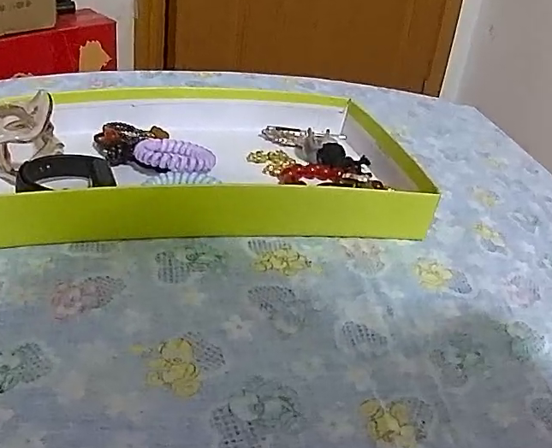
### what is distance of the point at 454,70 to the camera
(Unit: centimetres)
151.5

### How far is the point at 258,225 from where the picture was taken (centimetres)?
28.0

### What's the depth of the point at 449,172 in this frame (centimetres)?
41.8

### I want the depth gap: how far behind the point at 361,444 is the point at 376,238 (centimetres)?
12.4

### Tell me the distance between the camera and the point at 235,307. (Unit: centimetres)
23.4

